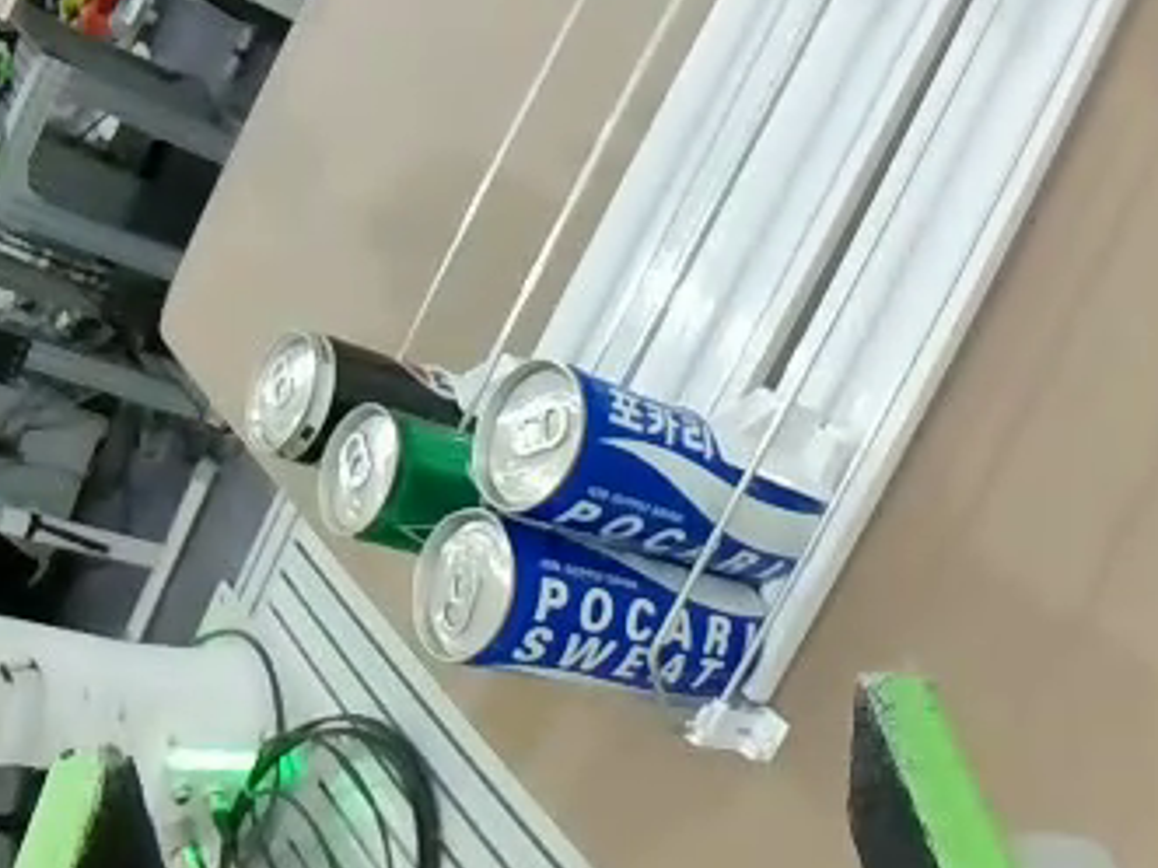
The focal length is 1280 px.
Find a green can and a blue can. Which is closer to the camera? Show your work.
Green can: pixel (397, 470), depth ~ 46.1 cm
Blue can: pixel (530, 600), depth ~ 40.4 cm
Depths: 40.4 < 46.1
Closer to the camera: blue can
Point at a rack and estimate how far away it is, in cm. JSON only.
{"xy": [879, 85], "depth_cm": 51.7}
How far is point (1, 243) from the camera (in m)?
2.42
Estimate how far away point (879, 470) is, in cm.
47.0
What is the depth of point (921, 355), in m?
0.47
